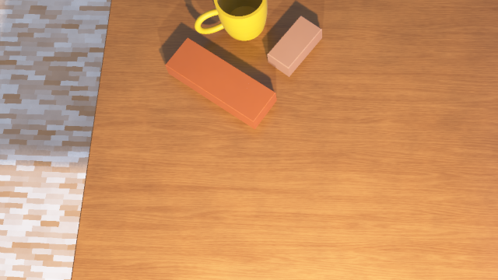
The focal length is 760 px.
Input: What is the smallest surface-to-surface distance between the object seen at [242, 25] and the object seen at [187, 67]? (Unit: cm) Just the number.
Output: 1.5
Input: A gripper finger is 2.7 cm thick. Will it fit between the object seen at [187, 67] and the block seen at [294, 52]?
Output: yes
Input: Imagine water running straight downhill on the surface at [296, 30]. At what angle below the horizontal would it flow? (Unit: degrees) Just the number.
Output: 0
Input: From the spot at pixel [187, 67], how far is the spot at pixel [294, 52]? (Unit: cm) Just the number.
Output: 16.5
